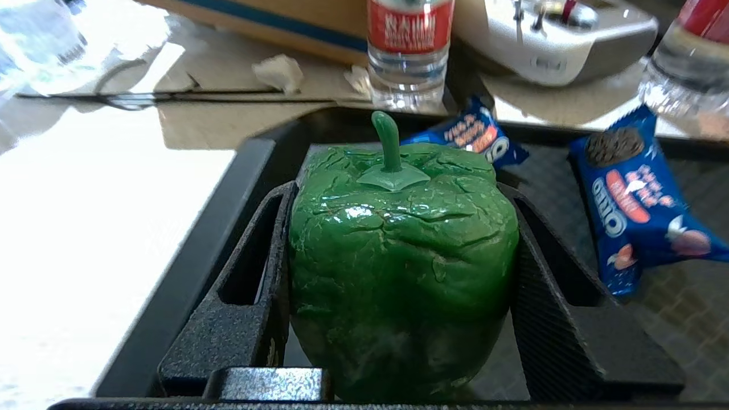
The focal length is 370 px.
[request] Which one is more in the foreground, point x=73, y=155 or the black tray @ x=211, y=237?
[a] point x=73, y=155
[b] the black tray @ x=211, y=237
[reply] b
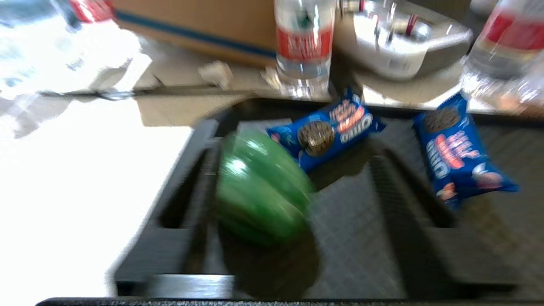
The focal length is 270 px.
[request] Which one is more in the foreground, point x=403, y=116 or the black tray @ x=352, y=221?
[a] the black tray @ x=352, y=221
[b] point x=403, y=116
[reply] a
